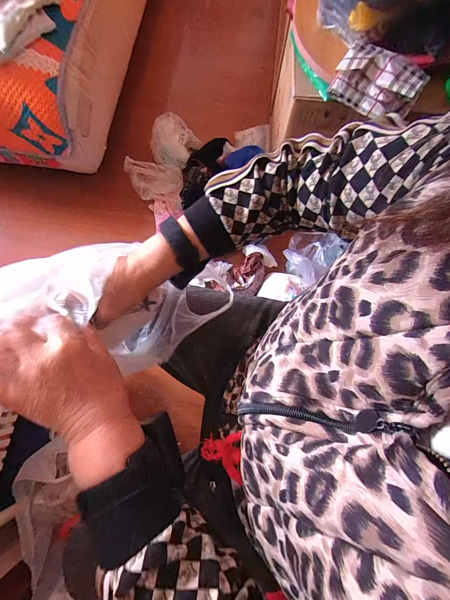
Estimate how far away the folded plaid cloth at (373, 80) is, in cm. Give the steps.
Edge pixels: (339, 62), (415, 102)
True size ≈ 18.1 cm
Apparent size = √((415 − 339)² + (102 − 62)²) = 86 px
Focal length ≈ 280 px
Distance from the camera = focal length × true size ÷ apparent size = 280 × 18.1 ÷ 86 = 58.9 cm
